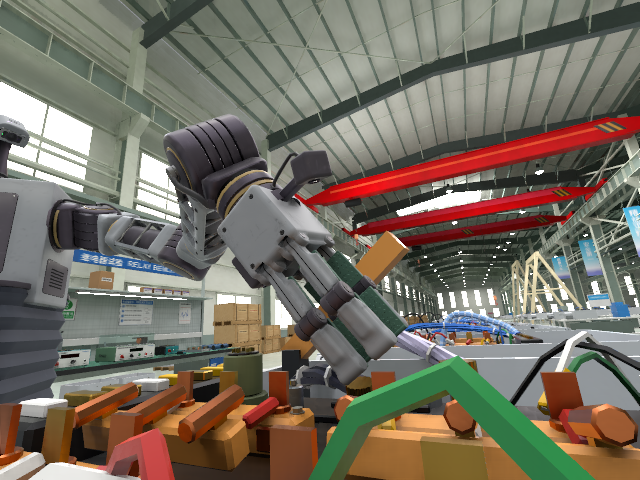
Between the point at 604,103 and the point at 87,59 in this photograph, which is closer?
the point at 87,59

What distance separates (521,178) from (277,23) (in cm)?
3024.0

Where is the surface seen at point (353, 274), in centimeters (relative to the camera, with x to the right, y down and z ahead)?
(3.1, 3.2, 28.6)

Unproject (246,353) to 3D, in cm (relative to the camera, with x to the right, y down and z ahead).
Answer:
(-5.9, 9.1, 25.1)

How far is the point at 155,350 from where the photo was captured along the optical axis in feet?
12.034

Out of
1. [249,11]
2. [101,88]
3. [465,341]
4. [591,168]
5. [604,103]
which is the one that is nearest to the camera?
[465,341]

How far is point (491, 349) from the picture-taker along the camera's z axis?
2.110ft

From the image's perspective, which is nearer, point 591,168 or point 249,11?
point 249,11

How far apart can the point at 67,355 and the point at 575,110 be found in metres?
31.690

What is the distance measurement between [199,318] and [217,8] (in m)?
15.811

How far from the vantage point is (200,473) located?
0.510ft

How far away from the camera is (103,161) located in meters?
12.507

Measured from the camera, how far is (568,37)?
1609.6 centimetres

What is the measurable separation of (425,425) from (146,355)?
384.1 centimetres

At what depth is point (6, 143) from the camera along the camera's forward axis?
2.676ft

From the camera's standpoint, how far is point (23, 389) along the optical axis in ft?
2.278

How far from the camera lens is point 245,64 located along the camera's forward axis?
1771.2cm

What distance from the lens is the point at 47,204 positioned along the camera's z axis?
2.464ft

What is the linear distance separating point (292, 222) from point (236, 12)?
18.682 meters

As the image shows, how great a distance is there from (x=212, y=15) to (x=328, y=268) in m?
18.872

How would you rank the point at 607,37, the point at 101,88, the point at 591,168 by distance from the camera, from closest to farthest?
the point at 101,88 → the point at 607,37 → the point at 591,168

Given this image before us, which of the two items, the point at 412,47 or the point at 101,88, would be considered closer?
the point at 101,88

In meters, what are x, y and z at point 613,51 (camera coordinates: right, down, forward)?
(17.131, -11.003, 18.294)
